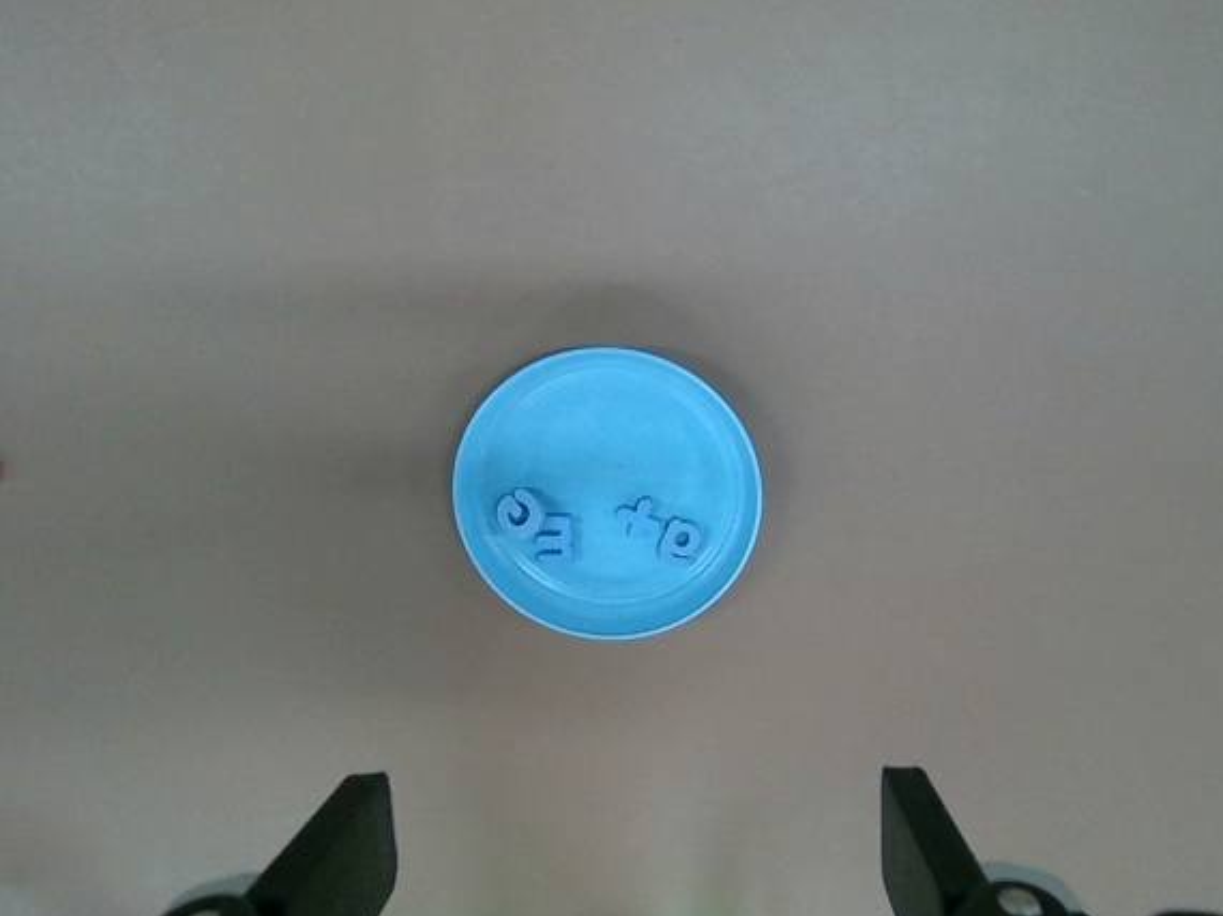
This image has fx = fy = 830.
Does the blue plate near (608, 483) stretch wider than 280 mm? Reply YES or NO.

NO

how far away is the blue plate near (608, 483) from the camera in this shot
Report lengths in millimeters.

550 mm

